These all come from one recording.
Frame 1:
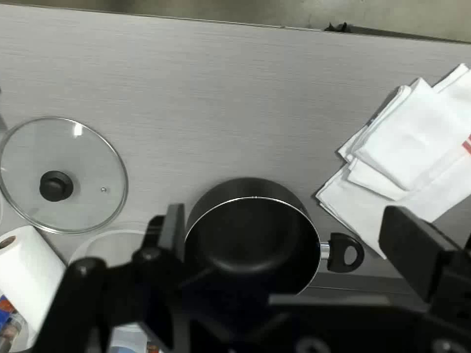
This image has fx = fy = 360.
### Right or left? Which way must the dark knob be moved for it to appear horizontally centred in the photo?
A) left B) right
B

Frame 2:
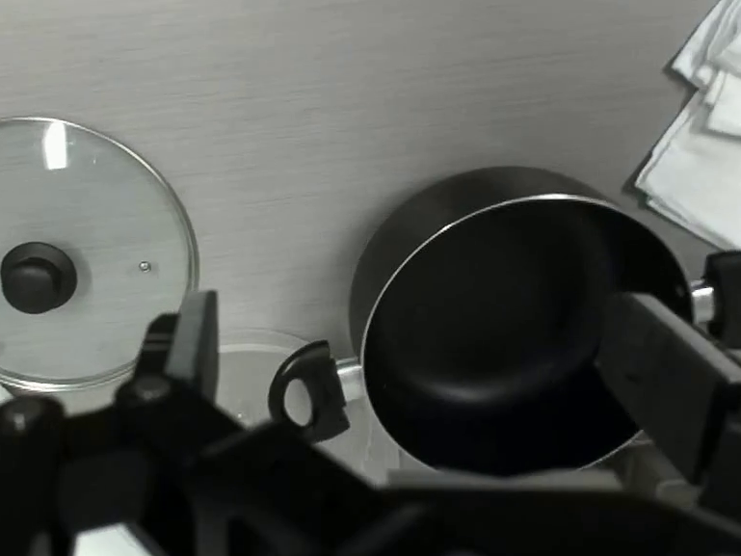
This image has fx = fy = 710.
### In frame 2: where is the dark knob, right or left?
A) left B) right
A

